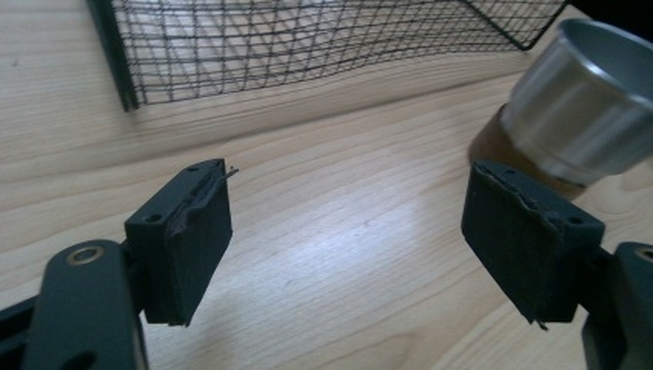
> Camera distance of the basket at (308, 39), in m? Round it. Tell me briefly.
The basket at (308, 39) appears at a camera distance of 0.26 m.
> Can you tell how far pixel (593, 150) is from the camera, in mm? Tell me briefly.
The estimated depth of pixel (593, 150) from the camera is 156 mm.
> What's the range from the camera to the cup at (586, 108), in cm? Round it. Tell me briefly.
The cup at (586, 108) lies at roughly 15 cm from the camera.
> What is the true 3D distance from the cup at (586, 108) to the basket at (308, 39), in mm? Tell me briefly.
A string stretched from the cup at (586, 108) to the basket at (308, 39) would measure 186 mm.
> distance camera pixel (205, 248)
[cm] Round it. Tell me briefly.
The distance between the lens and pixel (205, 248) is 9 cm.
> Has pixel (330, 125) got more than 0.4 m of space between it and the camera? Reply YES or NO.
NO
